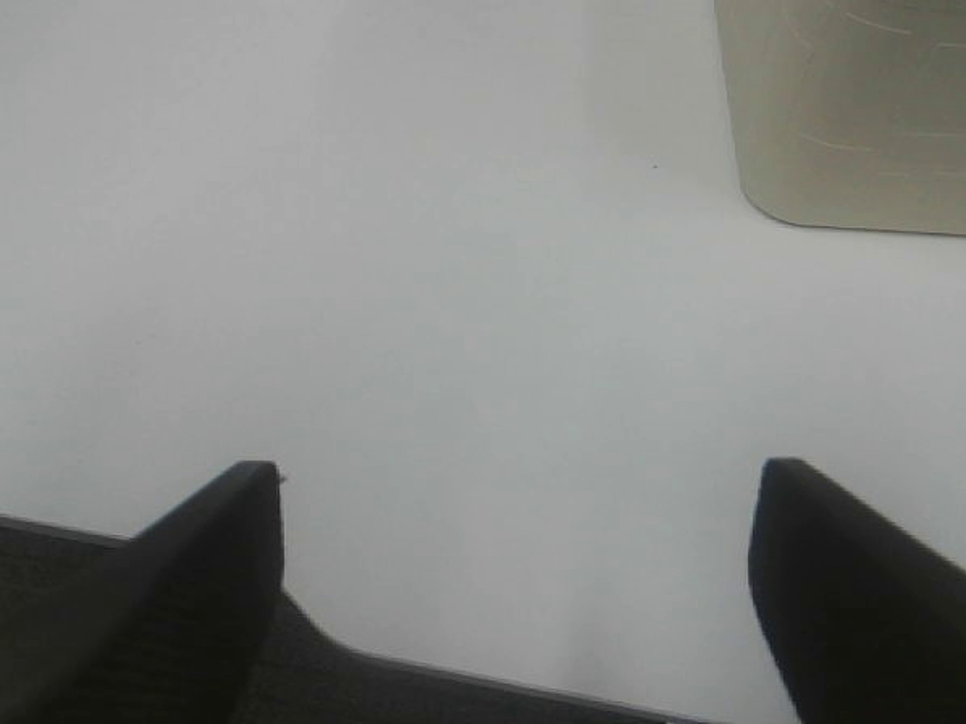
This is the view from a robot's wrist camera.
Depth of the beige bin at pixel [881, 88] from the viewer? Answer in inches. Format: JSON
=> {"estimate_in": 12.9}
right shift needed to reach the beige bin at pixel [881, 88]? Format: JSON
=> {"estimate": true}
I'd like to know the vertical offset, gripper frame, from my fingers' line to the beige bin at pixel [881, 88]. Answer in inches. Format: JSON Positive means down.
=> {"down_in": -1.5}
